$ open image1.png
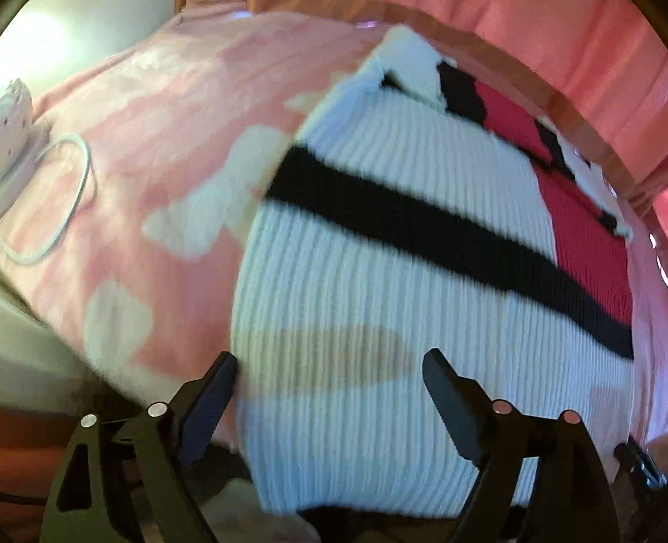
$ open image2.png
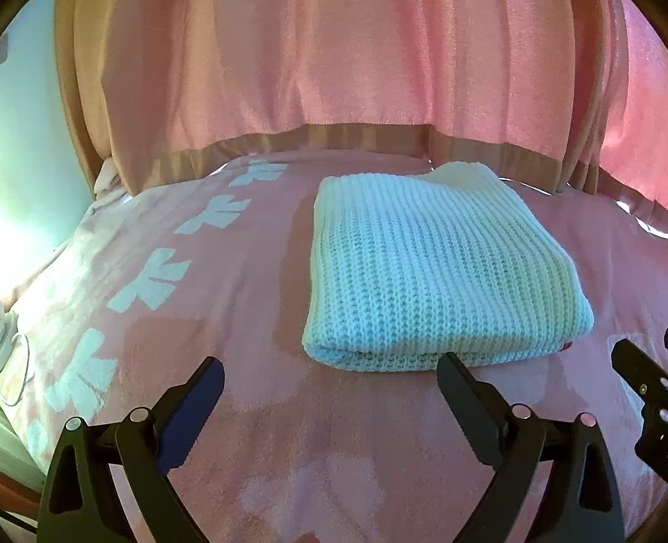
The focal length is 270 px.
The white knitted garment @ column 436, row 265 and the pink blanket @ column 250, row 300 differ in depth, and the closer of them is the white knitted garment.
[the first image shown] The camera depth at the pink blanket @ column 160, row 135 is 16.0 cm.
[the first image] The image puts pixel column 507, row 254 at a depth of 17.2 cm.
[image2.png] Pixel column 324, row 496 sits 11.8 cm from the camera.
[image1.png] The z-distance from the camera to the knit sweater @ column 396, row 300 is 14.1 cm.
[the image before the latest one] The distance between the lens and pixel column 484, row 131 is 24.0 cm.
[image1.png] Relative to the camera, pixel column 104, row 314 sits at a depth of 10.7 cm.
